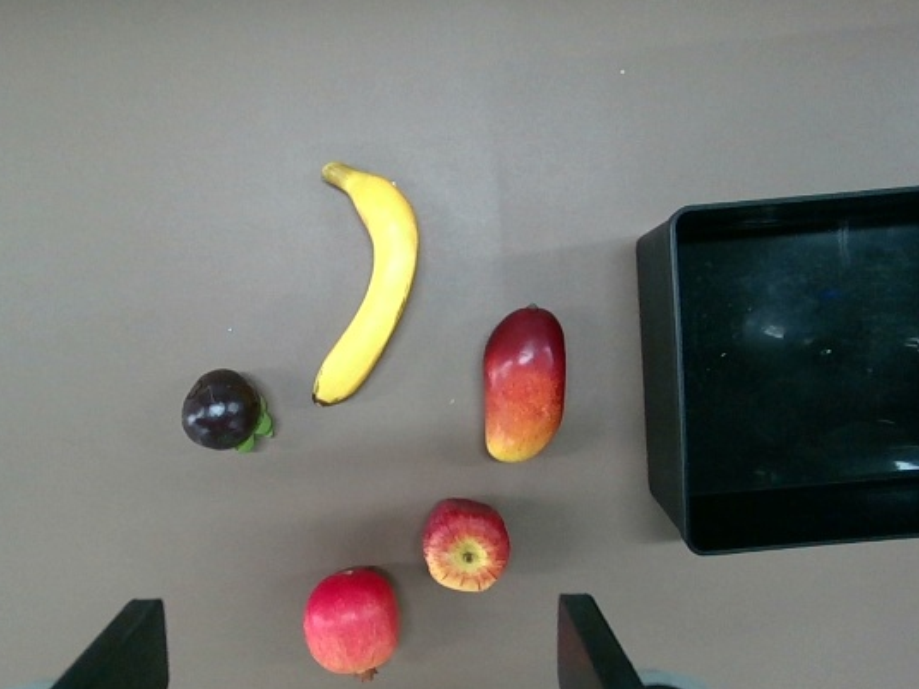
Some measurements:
What direction should the gripper shift laterally to get farther from the apple? -> left
On screen, relative to the banana, is the apple up or down? -> down
